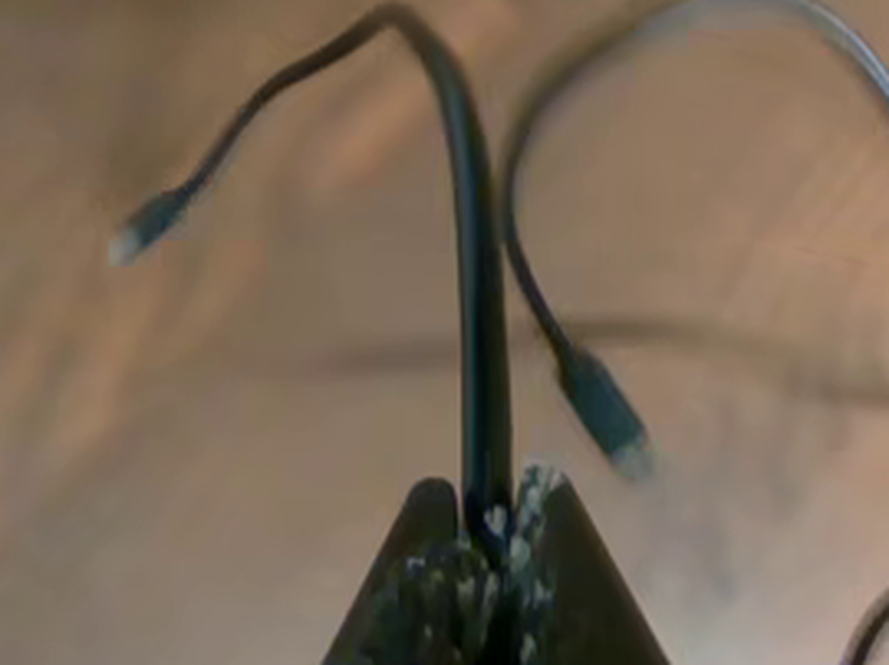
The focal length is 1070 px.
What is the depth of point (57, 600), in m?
0.312
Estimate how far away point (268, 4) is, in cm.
36.3
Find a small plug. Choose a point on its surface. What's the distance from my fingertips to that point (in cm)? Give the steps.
Where the fingertips would meet: at (465, 588), depth ≈ 9.5 cm
Small plug: at (597, 399), depth ≈ 34.8 cm
Forward = object depth - fingertip depth = 34.8 - 9.5 = 25.3 cm
Right of the fingertips ≈ 4.3 cm
Down from the fingertips ≈ 3.1 cm
Straight-line distance = √(forward² + right² + down²) = √(25.3² + 4.3² + 3.1²) = 25.8 cm
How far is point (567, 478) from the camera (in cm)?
34.0
